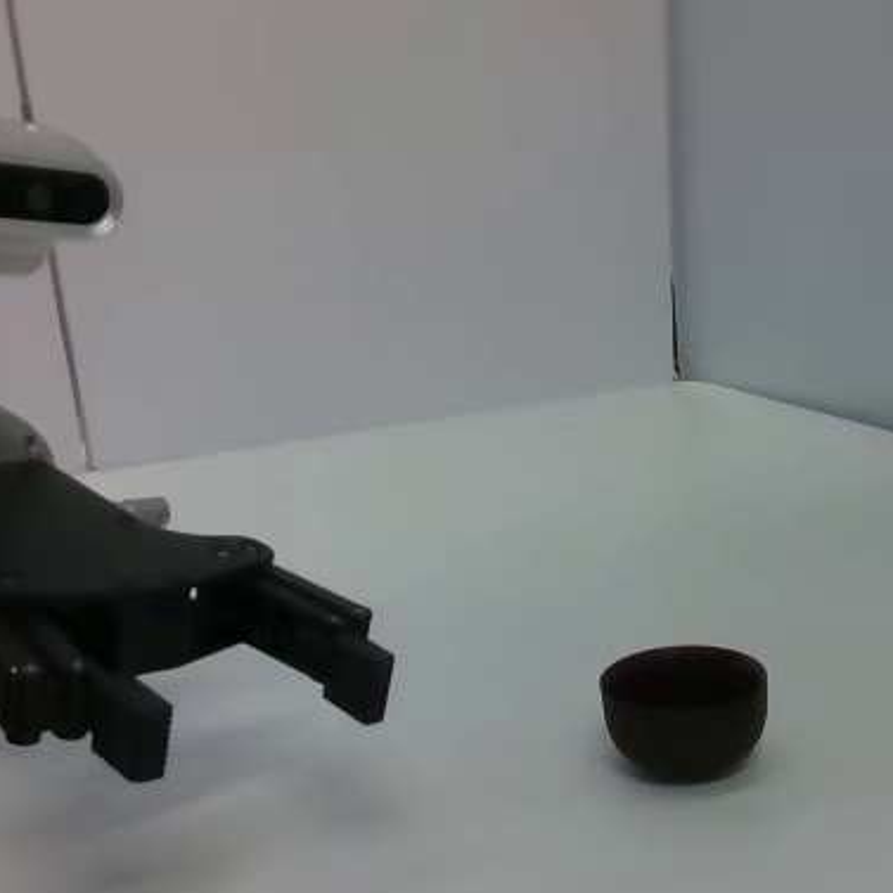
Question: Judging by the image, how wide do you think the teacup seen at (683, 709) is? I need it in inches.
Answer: 1.9 in

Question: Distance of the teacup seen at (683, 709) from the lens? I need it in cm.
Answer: 41.4 cm

